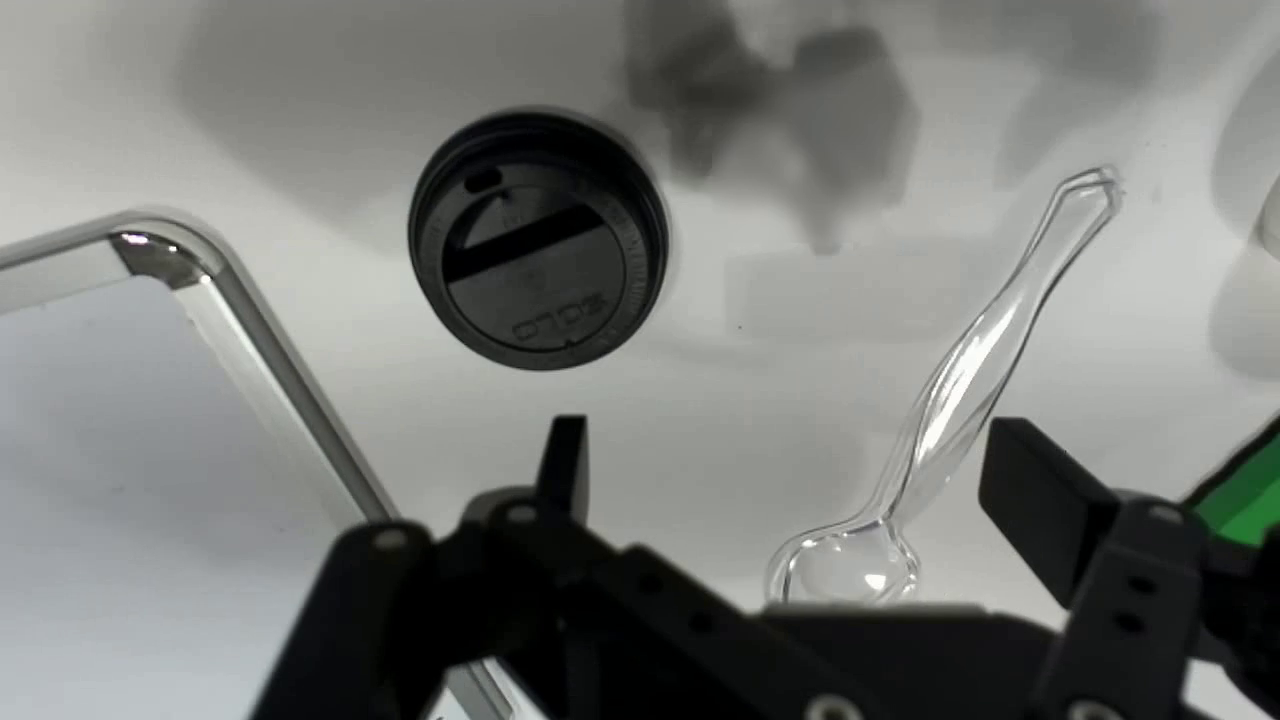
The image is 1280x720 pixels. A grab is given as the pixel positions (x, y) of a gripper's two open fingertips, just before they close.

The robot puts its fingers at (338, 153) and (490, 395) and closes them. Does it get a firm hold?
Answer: No

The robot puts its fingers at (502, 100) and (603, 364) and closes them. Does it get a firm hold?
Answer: Yes

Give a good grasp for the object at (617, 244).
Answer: [[388, 216], [684, 275]]

